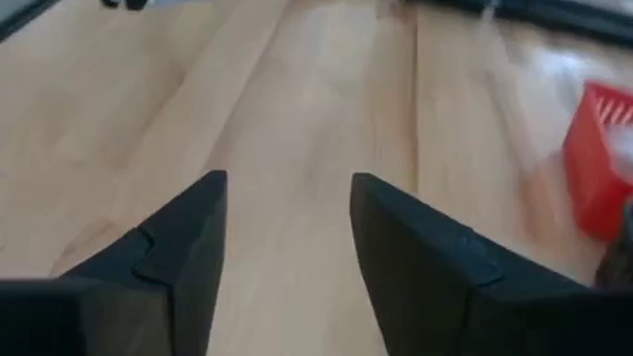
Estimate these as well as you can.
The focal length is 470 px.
Check the wrist cam and decide if the hand goes up or down to aim at the red bin at 602,191.
Down

Is the red bin at 602,191 to your left, gripper-wise? Write 1 for yes and 0 for no.
0

Is the gripper going to be short of the red bin at 602,191 even after moving 20 centimeters in the direction it points? Write 1 for yes and 0 for no.
0

